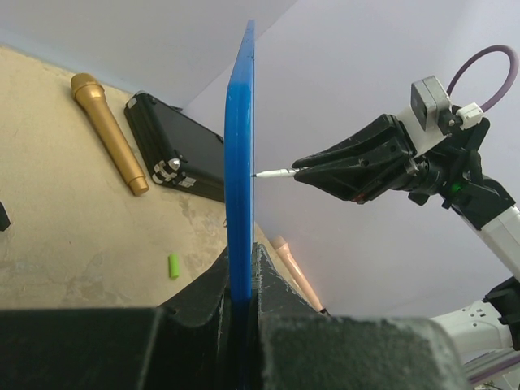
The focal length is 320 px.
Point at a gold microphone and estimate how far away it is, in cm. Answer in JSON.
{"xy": [87, 89], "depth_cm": 52.2}
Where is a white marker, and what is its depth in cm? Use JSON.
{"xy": [289, 172], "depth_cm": 37.8}
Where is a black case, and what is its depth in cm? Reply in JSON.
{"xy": [166, 136], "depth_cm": 59.8}
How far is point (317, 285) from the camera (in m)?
0.878
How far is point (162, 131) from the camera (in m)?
0.597
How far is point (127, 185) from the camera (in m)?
0.512
